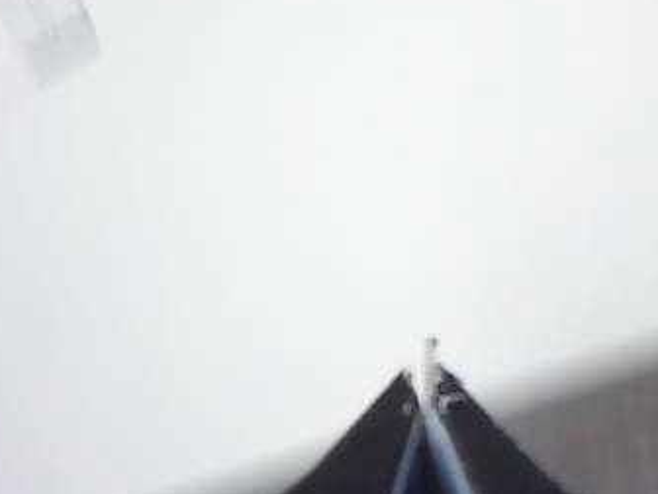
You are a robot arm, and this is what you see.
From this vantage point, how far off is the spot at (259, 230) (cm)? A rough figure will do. around 90 cm
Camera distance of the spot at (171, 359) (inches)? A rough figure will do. around 38 in
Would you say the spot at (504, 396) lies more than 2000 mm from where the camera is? no
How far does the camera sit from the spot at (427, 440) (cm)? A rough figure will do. around 11 cm
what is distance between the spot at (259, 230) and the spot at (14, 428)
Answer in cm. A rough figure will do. around 38 cm
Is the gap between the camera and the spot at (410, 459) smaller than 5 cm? no
